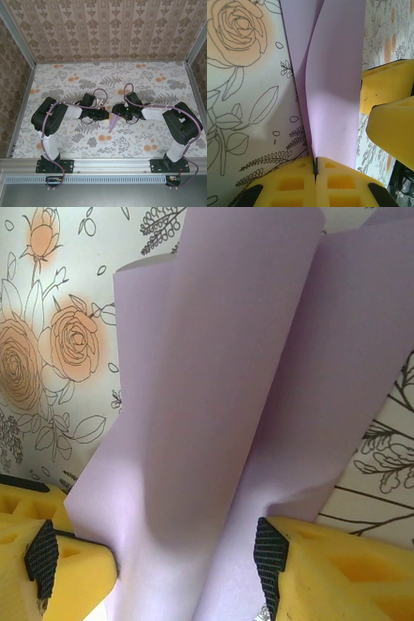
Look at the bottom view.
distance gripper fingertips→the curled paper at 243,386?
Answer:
44mm.
